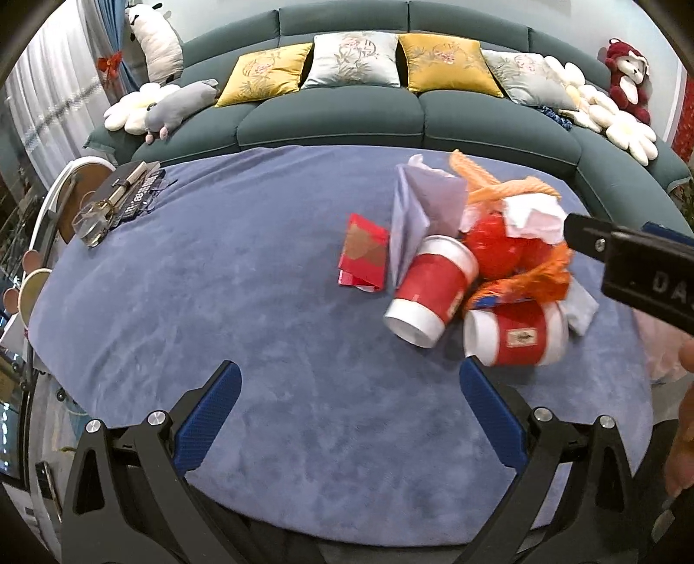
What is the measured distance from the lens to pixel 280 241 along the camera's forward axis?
0.341m

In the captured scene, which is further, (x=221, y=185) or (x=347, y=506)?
(x=221, y=185)

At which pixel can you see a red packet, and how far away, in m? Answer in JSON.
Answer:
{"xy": [365, 256], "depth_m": 0.289}

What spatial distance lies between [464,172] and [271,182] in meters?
0.313

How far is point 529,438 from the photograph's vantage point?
0.189 ft

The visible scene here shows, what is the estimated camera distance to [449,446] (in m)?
0.186

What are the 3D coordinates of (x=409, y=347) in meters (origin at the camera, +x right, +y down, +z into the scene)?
(0.059, 0.063, 0.245)

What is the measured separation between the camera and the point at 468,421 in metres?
0.197

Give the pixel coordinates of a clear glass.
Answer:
(91,224)

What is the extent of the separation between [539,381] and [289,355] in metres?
0.256

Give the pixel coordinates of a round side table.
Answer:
(78, 182)

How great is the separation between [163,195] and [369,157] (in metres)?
0.447

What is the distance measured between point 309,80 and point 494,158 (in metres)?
0.847

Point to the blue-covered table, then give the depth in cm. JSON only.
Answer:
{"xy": [217, 269], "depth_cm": 32.2}

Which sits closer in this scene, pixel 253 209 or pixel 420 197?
pixel 420 197

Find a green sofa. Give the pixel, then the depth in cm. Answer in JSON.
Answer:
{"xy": [330, 117], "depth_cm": 81.6}

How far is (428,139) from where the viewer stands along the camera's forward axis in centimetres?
81.2

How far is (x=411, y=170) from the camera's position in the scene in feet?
0.782

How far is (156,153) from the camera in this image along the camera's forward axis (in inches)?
35.27

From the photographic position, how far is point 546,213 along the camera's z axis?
194 mm

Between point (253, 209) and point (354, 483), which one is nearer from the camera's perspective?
point (354, 483)

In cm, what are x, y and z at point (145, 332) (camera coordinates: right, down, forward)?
(-26.2, 6.7, 26.9)
